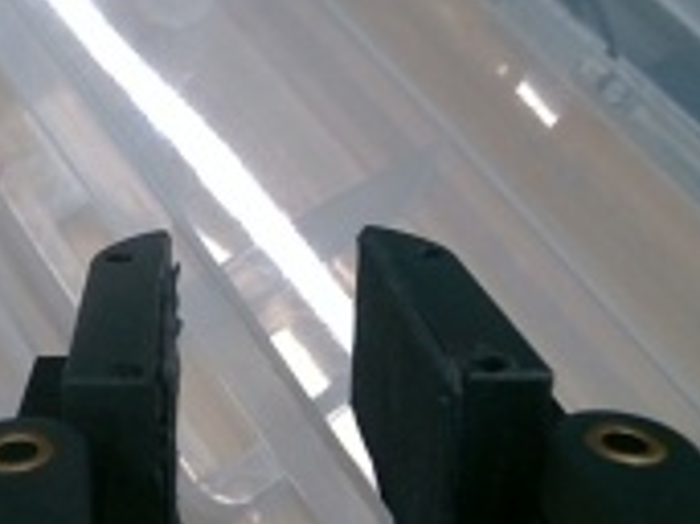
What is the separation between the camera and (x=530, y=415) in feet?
0.248

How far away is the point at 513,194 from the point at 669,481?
27.2 centimetres

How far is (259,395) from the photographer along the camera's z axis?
0.275m

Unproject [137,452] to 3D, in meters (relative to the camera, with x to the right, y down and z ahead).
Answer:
(-0.018, 0.016, 0.072)

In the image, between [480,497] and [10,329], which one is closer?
[480,497]

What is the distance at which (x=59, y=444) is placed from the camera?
66 millimetres

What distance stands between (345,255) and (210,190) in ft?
0.168

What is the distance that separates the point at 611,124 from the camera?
0.366 m

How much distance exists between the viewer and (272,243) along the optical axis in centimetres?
30.0

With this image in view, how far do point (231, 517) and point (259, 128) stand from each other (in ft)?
0.452

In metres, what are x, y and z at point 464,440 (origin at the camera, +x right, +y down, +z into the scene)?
(0.009, 0.014, 0.075)

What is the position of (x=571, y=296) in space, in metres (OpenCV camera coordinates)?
(0.074, 0.012, 0.322)

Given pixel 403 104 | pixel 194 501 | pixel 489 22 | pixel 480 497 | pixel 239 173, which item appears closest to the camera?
pixel 480 497

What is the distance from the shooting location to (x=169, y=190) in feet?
0.983

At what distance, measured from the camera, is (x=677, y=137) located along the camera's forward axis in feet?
1.218

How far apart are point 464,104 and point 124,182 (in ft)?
0.441

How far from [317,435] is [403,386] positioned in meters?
0.193

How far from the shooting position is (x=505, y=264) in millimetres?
322

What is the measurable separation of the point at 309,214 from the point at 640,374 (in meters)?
0.121

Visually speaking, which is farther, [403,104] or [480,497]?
[403,104]

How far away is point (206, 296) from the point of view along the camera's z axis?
28.5 cm

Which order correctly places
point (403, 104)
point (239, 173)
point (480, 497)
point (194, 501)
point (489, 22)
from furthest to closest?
1. point (489, 22)
2. point (403, 104)
3. point (239, 173)
4. point (194, 501)
5. point (480, 497)
